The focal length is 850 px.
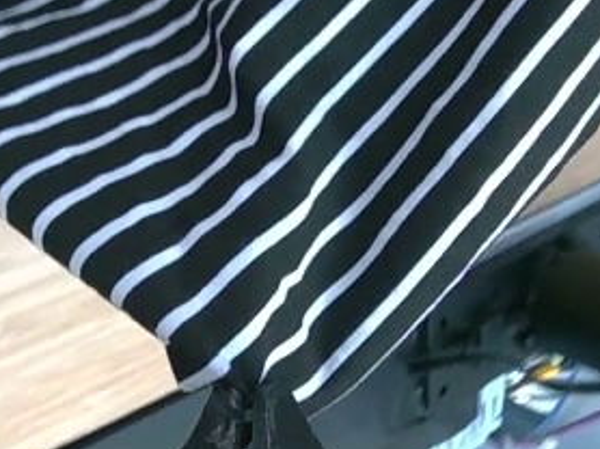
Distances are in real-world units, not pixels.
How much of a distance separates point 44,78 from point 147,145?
32 mm

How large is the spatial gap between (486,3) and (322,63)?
0.035 metres

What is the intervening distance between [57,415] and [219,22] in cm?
17.2

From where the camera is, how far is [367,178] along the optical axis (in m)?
0.170

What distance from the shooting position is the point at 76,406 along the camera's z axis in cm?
30.0

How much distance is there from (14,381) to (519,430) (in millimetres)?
335

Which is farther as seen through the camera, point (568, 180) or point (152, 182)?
point (568, 180)

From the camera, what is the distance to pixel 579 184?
1.595ft

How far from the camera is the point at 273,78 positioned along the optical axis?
6.90 inches

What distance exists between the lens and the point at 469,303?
43.2 cm

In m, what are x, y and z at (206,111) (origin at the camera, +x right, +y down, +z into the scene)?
(-0.020, -0.023, 0.179)

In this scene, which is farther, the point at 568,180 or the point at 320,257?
the point at 568,180

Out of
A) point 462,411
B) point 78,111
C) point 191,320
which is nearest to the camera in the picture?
point 191,320

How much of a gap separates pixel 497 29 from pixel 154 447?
0.220 meters

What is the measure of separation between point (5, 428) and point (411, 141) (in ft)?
0.617

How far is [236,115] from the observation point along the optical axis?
0.176 meters

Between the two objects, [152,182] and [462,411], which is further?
[462,411]

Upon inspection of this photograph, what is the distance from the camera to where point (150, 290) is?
156 mm

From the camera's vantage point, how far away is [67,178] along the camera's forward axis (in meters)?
0.170

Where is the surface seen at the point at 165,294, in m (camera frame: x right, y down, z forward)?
(-0.025, 0.013, 0.156)

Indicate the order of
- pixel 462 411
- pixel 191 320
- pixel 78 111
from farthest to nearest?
pixel 462 411 → pixel 78 111 → pixel 191 320

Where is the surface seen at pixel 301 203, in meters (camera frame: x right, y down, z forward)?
(0.000, -0.004, 0.166)

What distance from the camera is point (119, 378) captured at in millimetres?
310
